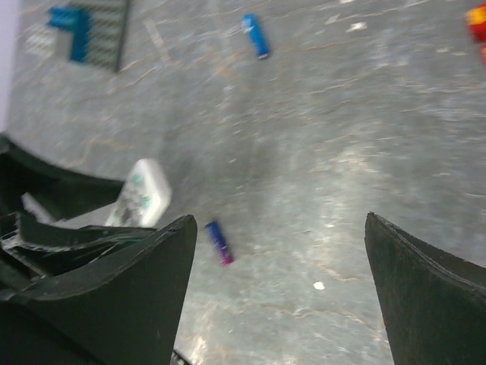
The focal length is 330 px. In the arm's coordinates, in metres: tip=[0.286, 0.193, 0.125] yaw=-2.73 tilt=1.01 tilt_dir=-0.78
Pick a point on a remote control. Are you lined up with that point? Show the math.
Remote control: pixel (142, 203)
Spot straight below the gripper: (357, 208)
Offset right in the picture ≈ -0.167 m
Offset up in the picture ≈ 0.003 m
Picture right, in the arm's axes = (cos(yaw), sin(yaw)) = (cos(-2.73), sin(-2.73)) = (-0.916, -0.400)
Picture up, in the arm's axes = (-sin(yaw), cos(yaw)) = (0.400, -0.916)
Move = offset right × picture right + offset up × picture up = -0.167 × (-0.916, -0.400) + 0.003 × (0.400, -0.916) = (0.154, 0.064) m
Goal = tip + move = (0.286, 0.193) + (0.154, 0.064) = (0.440, 0.257) m
Length of the move = √(0.154² + 0.064²) = 0.167 m
Lined up (within 0.02 m)? 0.167 ≥ 0.02, so no
